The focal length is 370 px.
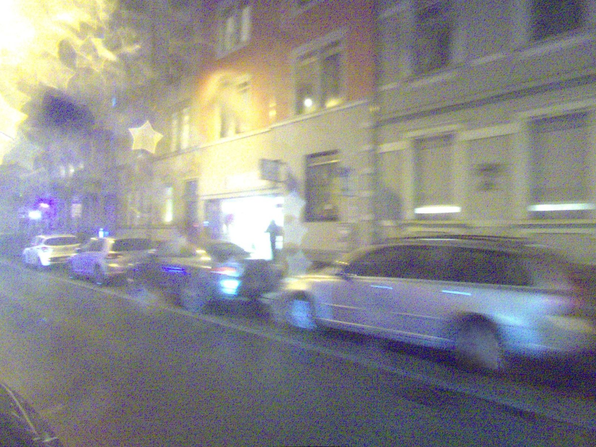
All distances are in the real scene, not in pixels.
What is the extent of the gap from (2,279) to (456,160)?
49.0 ft

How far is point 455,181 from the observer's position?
8681 millimetres

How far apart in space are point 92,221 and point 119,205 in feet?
16.6

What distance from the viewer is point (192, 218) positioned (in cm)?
1781

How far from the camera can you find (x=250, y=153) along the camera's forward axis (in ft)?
45.8

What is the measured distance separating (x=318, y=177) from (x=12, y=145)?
4821cm

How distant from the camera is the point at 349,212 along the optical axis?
34.3 ft

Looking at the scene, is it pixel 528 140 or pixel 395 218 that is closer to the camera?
pixel 528 140

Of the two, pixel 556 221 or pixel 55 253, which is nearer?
pixel 556 221

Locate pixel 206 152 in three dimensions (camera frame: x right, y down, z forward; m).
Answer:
(-3.88, -2.95, 16.08)

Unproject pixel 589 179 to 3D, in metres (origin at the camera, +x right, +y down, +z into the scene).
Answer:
(5.58, -0.82, 6.88)

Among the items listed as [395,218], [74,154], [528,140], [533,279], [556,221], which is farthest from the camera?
[74,154]

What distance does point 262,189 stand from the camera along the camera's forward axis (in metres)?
13.4

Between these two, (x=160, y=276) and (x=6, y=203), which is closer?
(x=160, y=276)

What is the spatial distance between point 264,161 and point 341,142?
2.55 meters

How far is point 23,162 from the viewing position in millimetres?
41257

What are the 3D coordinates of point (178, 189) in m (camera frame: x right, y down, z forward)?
(-5.60, -1.58, 17.74)

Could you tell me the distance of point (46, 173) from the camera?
114 ft

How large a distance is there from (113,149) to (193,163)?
10.2 m

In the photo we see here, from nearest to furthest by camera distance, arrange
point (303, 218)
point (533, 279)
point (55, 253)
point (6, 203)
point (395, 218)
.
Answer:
point (533, 279) < point (395, 218) < point (303, 218) < point (55, 253) < point (6, 203)

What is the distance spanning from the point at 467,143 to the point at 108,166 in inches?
893

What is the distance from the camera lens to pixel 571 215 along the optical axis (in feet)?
23.2

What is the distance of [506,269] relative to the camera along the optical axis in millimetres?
3920
